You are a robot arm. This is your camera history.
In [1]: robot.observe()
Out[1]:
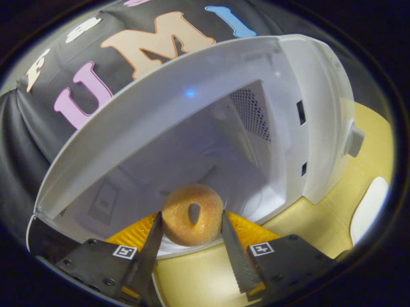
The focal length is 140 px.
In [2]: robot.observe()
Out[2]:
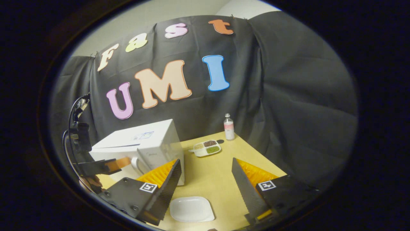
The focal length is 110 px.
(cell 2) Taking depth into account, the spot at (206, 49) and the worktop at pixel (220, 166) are 81.2 centimeters apart.
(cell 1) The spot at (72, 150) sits 5.4 centimeters from the camera.
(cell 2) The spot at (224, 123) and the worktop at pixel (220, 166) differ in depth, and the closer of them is the worktop at pixel (220, 166).
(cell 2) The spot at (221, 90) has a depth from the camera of 67.6 centimeters.
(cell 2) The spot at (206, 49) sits 56.0 centimeters from the camera.
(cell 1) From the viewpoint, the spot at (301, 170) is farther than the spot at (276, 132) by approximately 2.9 centimeters.
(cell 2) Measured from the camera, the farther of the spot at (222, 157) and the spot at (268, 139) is the spot at (268, 139).
